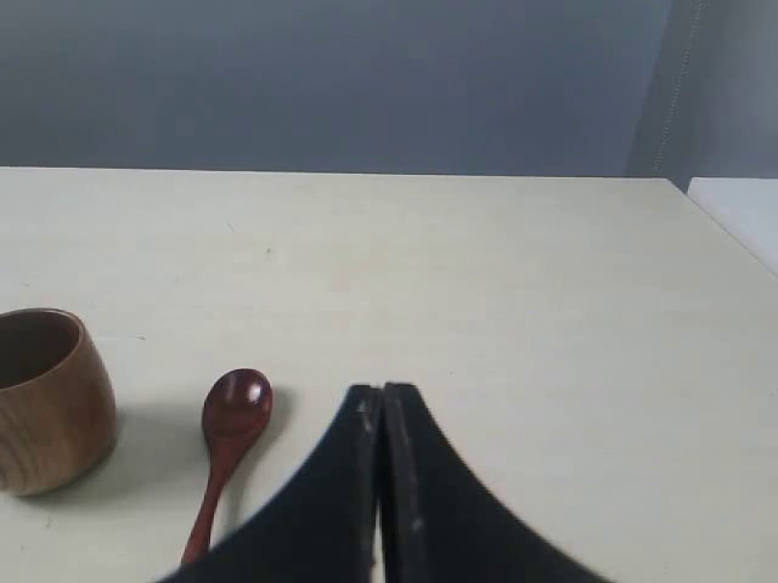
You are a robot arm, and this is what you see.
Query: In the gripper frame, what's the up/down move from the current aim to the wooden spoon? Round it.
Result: down 0.14 m
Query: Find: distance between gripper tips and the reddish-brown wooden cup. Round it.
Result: roughly 0.23 m
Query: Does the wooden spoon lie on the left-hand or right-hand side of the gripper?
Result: left
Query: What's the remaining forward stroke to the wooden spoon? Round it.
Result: roughly 0.19 m
